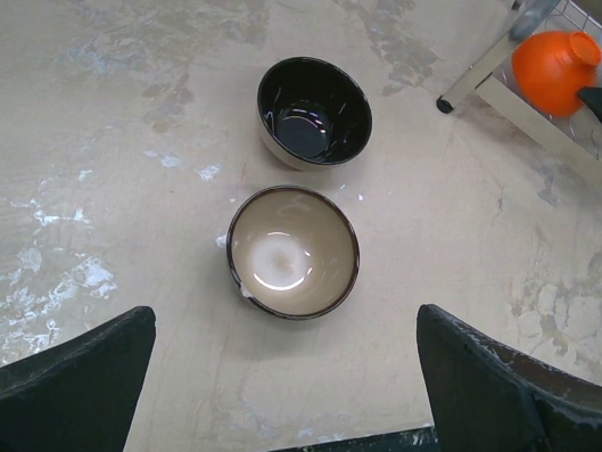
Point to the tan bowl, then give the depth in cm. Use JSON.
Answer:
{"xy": [293, 251], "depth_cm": 40.7}

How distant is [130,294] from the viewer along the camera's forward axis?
362 mm

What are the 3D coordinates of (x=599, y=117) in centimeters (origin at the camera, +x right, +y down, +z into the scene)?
(34.3, -12.4, 50.2)

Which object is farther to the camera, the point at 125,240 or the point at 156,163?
the point at 156,163

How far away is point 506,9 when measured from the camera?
661 millimetres

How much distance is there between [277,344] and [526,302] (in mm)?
295

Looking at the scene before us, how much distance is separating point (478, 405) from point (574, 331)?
50.2 cm

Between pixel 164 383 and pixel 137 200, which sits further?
pixel 137 200

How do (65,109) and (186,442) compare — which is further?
(65,109)

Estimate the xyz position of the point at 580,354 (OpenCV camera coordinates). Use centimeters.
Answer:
(32.1, 14.7, 49.1)

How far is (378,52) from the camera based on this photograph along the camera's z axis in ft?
1.785

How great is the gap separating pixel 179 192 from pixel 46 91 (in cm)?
14.6

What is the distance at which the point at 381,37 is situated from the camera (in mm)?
556

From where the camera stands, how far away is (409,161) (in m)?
0.503

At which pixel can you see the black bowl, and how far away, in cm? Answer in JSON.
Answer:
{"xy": [315, 112], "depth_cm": 45.8}

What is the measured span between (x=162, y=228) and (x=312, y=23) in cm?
30.7

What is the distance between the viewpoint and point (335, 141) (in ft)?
1.471

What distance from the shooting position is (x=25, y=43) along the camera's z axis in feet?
1.331

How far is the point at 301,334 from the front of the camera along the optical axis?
1.301ft
